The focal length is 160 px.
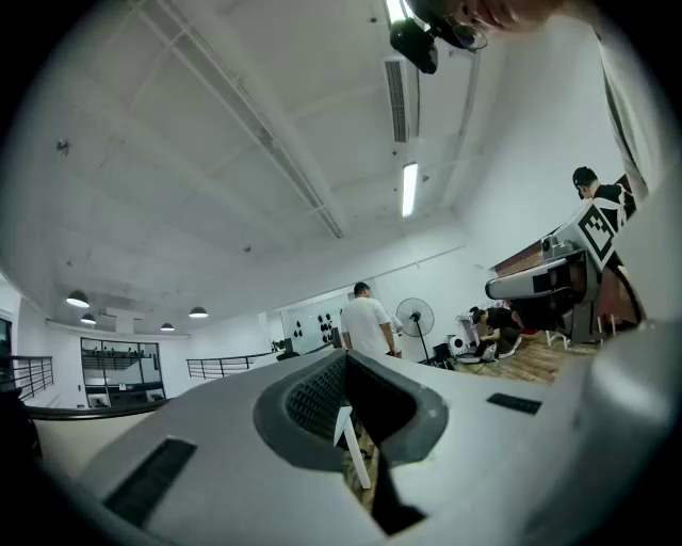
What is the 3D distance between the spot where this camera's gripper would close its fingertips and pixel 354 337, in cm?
201.2

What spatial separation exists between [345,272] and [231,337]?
434.6 cm

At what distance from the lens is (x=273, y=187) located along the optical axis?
93.84 inches

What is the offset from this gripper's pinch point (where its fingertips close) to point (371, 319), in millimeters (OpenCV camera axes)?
(352, 539, 1831)

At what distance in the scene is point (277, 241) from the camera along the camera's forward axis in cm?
367.5

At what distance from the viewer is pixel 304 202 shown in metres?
2.892

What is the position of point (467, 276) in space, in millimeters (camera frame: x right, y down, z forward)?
(2942, 116, 3249)

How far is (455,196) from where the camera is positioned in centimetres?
331.9

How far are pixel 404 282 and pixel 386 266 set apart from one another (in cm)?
56.2

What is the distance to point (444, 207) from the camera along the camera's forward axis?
145.70 inches

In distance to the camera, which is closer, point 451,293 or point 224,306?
point 451,293

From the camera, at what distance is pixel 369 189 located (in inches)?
115.40

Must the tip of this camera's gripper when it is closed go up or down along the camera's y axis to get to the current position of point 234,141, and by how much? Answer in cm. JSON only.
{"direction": "up", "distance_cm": 172.1}

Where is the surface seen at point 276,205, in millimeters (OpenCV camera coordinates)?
(-1239, -1254, 2785)

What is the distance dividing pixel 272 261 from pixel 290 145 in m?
3.315

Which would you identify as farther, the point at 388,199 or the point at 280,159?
the point at 388,199

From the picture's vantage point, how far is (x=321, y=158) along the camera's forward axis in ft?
6.824

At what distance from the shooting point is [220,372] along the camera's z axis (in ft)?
13.722

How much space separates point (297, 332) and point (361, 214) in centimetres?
471.7

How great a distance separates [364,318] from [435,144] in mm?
2947

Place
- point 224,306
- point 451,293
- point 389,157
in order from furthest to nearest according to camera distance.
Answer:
point 224,306 > point 451,293 > point 389,157

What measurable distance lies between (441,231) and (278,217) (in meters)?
3.844

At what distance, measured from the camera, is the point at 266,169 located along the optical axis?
2048 millimetres

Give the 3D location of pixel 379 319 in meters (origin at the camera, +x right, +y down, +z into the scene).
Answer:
(0.474, 0.603, 1.966)

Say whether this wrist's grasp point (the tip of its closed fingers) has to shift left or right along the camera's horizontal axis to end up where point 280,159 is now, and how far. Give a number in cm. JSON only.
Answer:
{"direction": "left", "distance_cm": 82.6}

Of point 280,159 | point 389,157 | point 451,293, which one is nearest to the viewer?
point 280,159
